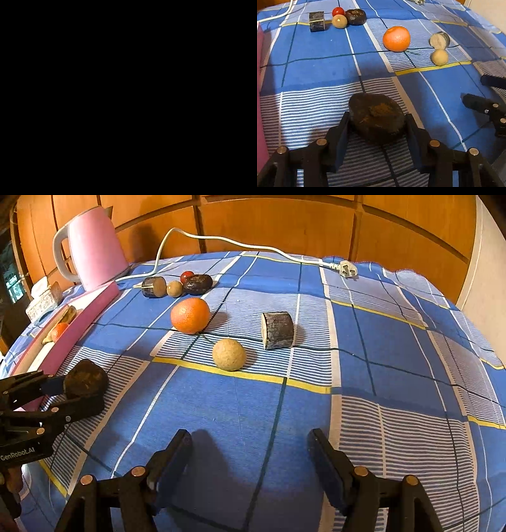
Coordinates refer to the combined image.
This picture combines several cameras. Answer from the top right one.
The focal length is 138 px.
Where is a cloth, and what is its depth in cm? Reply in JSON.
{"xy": [316, 69], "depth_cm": 15.7}
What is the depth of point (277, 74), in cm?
14.2
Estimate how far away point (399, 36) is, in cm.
17.9
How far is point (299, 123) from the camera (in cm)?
10.9
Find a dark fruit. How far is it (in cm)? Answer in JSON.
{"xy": [376, 117], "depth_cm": 10.2}
